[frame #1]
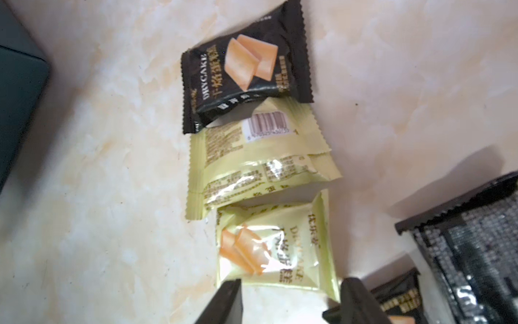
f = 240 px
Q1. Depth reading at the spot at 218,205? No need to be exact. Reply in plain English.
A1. The depth is 0.14 m.

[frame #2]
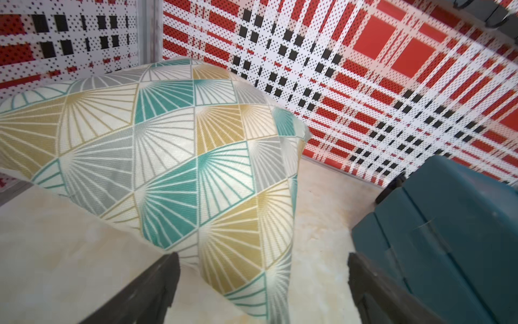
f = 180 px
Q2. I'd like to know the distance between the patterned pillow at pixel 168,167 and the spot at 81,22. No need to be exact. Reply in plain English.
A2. I'd say 0.33 m.

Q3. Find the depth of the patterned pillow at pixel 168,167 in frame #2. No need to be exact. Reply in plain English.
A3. Somewhere near 0.20 m.

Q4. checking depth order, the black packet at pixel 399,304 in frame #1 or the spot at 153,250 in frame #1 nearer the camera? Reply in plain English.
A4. The black packet at pixel 399,304 in frame #1 sits closer.

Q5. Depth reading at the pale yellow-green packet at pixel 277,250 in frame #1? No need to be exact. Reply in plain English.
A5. Its depth is about 0.13 m.

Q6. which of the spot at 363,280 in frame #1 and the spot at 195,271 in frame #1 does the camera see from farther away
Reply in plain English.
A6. The spot at 195,271 in frame #1 lies farther out.

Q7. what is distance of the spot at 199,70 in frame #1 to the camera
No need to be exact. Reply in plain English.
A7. The depth is 0.16 m.

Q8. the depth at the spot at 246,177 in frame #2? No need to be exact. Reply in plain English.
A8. Roughly 0.22 m from the viewpoint.

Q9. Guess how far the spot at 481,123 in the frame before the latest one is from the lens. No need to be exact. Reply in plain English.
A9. Approximately 0.10 m.

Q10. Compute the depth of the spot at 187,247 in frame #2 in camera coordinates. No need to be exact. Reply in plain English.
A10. 0.19 m, roughly.

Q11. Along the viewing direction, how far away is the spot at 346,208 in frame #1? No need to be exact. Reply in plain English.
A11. 0.13 m or so.

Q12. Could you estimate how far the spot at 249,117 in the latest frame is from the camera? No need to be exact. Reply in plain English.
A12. 0.29 m from the camera.

